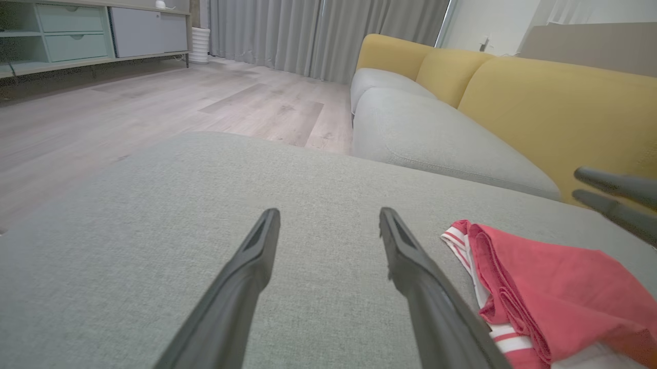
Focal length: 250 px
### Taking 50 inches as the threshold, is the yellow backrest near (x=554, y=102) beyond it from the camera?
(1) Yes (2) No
(2) No

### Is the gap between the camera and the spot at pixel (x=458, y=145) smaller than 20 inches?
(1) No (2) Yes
(1) No

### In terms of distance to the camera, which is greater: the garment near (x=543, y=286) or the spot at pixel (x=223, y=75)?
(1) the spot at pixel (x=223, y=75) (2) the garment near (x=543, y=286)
(1) the spot at pixel (x=223, y=75)

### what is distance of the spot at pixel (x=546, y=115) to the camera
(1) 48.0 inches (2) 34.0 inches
(2) 34.0 inches

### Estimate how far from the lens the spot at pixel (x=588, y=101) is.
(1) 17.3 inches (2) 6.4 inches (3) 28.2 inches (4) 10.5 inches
(3) 28.2 inches

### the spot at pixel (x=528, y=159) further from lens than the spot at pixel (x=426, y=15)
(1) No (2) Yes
(1) No

